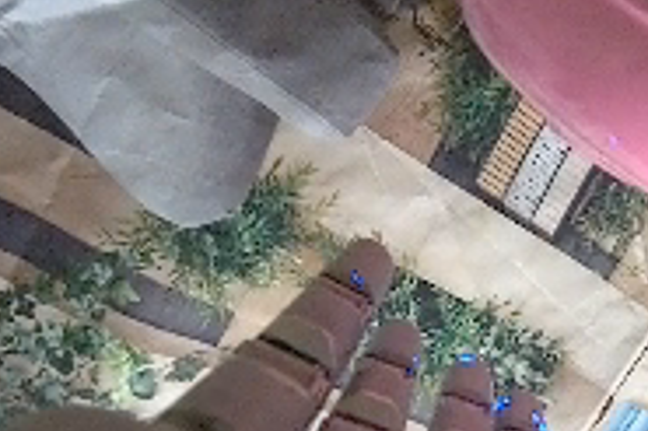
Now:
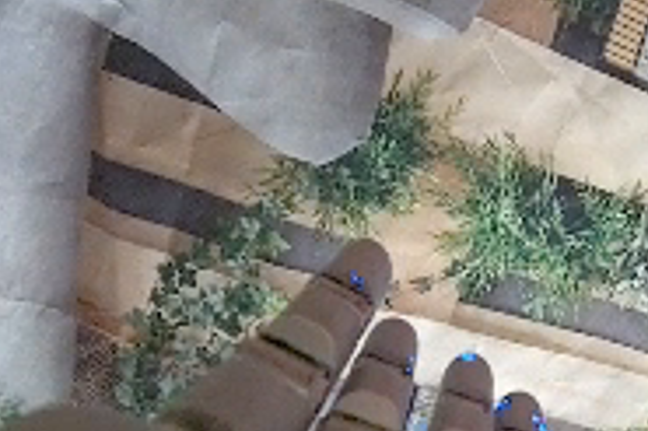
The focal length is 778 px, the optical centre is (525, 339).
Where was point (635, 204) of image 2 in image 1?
[488, 316]
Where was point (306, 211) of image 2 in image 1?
[162, 269]
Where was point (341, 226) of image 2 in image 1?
[195, 288]
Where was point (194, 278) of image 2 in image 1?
[32, 311]
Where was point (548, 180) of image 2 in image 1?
[408, 281]
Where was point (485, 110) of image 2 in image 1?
[356, 208]
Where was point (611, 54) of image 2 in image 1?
[483, 181]
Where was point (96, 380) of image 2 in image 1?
out of view
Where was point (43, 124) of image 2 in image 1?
out of view
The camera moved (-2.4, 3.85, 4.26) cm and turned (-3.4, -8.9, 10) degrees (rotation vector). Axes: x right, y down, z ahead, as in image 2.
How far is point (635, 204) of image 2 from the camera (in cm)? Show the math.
In image 1: (488, 316)
Lens distortion: small, but non-square pixels can throw off triangulation
Depth: about 62.9 cm
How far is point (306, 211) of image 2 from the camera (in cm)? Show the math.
In image 1: (162, 269)
Lens distortion: small, but non-square pixels can throw off triangulation
Depth: about 52.9 cm
